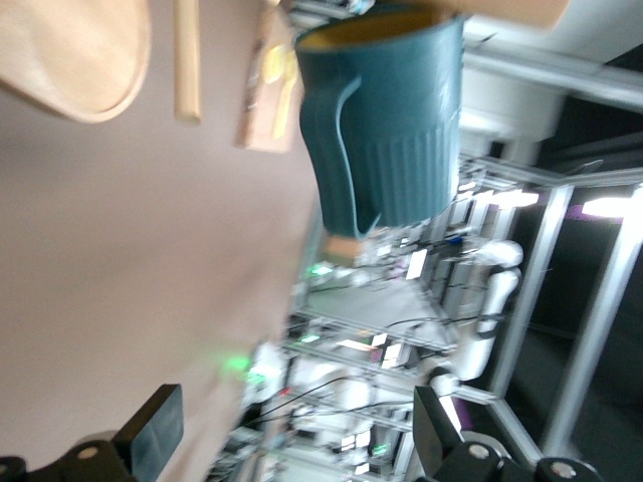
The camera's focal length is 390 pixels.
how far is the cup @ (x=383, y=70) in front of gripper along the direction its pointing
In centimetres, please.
about 0.7 centimetres
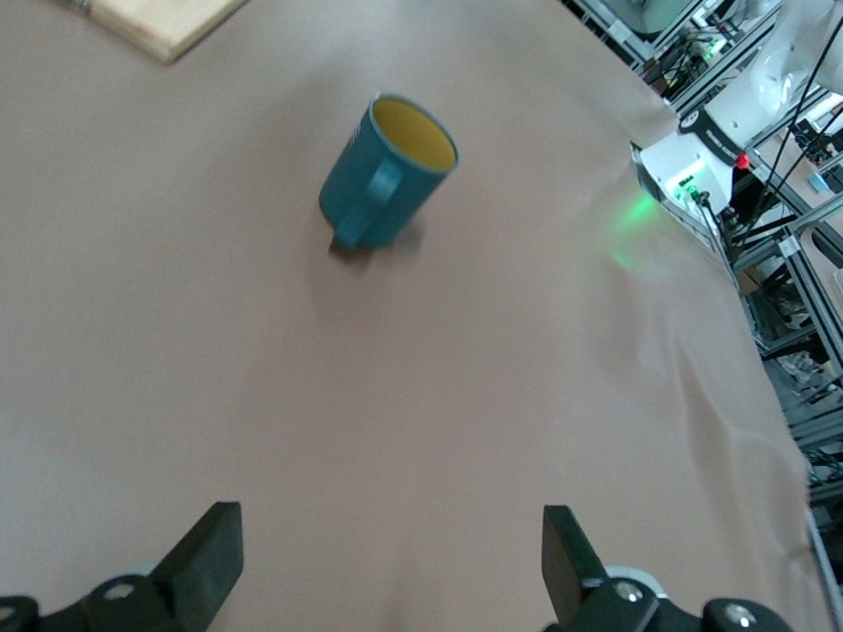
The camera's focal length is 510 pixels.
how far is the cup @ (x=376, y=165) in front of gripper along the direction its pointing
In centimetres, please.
about 21.9 centimetres
